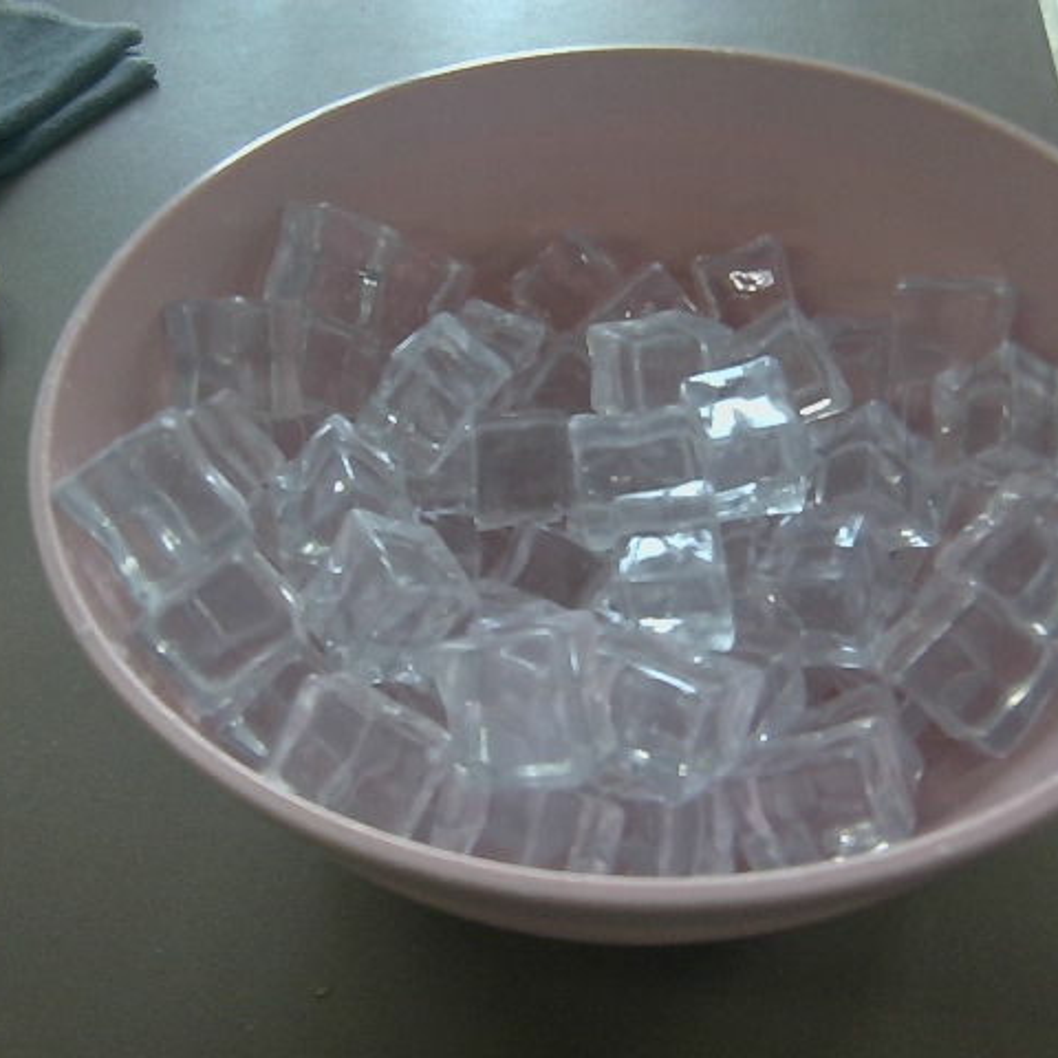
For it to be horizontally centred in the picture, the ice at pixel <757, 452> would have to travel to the left.
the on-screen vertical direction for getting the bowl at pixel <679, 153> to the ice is down
